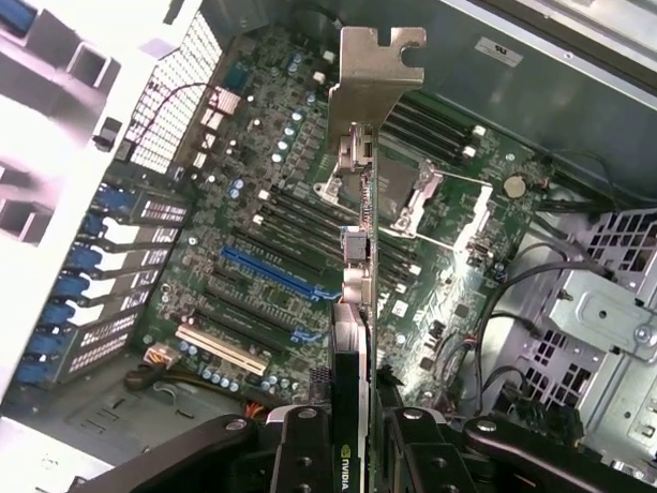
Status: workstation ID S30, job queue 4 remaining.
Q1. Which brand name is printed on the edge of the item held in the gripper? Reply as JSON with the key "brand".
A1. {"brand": "NVIDIA"}

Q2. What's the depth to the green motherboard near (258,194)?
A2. About 38.1 cm

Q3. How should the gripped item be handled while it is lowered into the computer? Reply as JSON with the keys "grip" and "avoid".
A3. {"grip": "hold it firmly but gently and keep it aligned with its slot", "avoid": "bending the board or touching the contacts"}

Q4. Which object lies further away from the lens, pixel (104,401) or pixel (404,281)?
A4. Pixel (404,281)

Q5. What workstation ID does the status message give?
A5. S30

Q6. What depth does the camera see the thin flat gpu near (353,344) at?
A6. About 13.5 cm

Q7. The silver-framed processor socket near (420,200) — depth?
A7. About 37.3 cm

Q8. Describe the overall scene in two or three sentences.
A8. A gripper is holding an expansion card upright above an open computer case. Inside the case is a green circuit board with slots, a processor socket and many small components. Cables and perforated metal panels can be seen around the edges.

